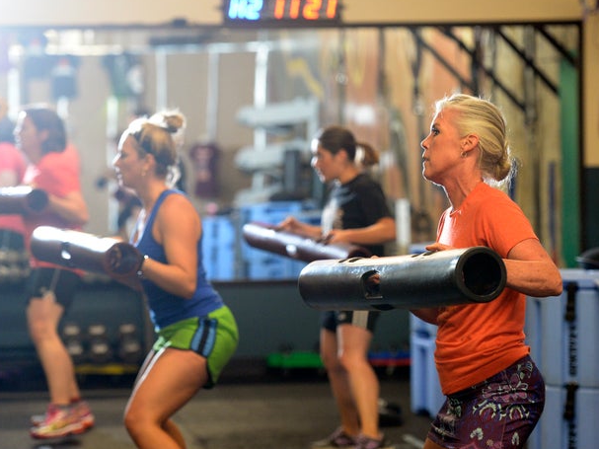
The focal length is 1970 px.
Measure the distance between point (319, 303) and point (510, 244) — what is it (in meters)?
0.53

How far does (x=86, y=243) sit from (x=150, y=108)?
12183 millimetres

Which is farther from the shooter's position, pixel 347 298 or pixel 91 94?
pixel 91 94

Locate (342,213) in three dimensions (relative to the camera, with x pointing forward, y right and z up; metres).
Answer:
(8.46, 0.19, 0.05)

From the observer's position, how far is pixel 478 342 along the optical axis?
4.36 m

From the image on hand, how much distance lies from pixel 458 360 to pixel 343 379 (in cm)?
421

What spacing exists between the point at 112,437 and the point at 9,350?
10.9ft

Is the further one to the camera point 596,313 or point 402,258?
point 596,313

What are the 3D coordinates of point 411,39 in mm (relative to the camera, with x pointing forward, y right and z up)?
(17852, 1020, 1674)

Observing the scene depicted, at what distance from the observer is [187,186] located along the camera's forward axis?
17.7 meters

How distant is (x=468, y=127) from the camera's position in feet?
14.8

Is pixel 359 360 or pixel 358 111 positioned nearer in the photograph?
pixel 359 360

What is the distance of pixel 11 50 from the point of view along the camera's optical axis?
15.7 m

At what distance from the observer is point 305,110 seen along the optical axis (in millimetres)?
17691

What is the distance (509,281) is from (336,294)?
18.7 inches

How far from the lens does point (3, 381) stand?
13.0m

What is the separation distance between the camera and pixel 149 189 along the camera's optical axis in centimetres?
620

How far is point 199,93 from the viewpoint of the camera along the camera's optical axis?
1802 centimetres

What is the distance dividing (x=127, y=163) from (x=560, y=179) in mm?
8686

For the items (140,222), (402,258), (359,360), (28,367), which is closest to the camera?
(402,258)

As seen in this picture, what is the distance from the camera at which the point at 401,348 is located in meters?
13.5

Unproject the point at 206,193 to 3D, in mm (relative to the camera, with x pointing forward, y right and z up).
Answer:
(17602, -830, 274)

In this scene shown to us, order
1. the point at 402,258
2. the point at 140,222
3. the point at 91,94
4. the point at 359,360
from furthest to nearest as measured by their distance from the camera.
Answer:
the point at 91,94 → the point at 359,360 → the point at 140,222 → the point at 402,258
